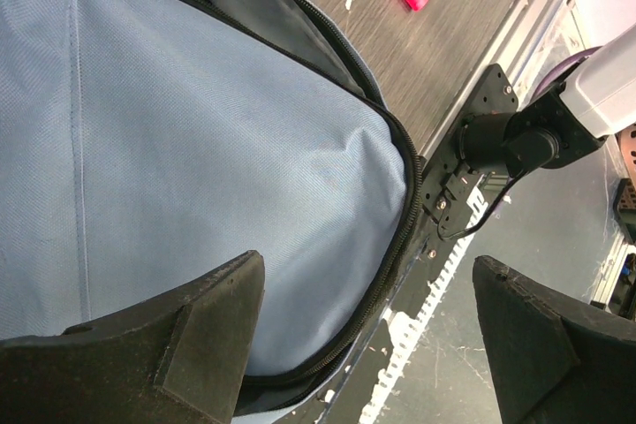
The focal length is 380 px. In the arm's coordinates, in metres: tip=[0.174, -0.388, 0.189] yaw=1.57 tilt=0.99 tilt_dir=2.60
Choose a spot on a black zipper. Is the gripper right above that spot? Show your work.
Black zipper: pixel (382, 284)
Going straight down, the gripper lands at: (281, 239)
Gap right in the picture ≈ 0.051 m
Gap up in the picture ≈ -0.029 m
Picture right, in the arm's axes = (cos(yaw), sin(yaw)) = (cos(1.57), sin(1.57)) = (0.001, 1.000)
Picture up, in the arm's axes = (-sin(yaw), cos(yaw)) = (-1.000, 0.001)
Move = gap right × picture right + gap up × picture up = 0.051 × (0.001, 1.000) + (-0.029) × (-1.000, 0.001) = (0.029, 0.051) m
Goal = tip + move = (0.174, -0.388) + (0.029, 0.051) = (0.203, -0.337) m
Distance to move = √(0.029² + 0.051²) = 0.059 m
Lined up (within 0.02 m)? 0.059 ≥ 0.02, so no
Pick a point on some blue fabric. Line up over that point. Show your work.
Blue fabric: pixel (190, 154)
Going straight down, the gripper lands at: (281, 239)
Gap right in the picture ≈ -0.043 m
Gap up in the picture ≈ 0.046 m
Picture right, in the arm's axes = (cos(yaw), sin(yaw)) = (cos(1.57), sin(1.57)) = (0.001, 1.000)
Picture up, in the arm's axes = (-sin(yaw), cos(yaw)) = (-1.000, 0.001)
Move = gap right × picture right + gap up × picture up = -0.043 × (0.001, 1.000) + 0.046 × (-1.000, 0.001) = (-0.046, -0.043) m
Goal = tip + move = (0.174, -0.388) + (-0.046, -0.043) = (0.128, -0.431) m
Distance to move = √((-0.046)² + (-0.043)²) = 0.063 m
Lined up already (within 0.02 m)? 0.063 ≥ 0.02, so no
